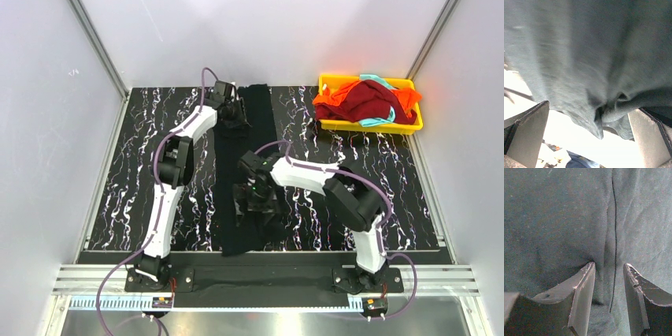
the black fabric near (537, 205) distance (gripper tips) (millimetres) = 76
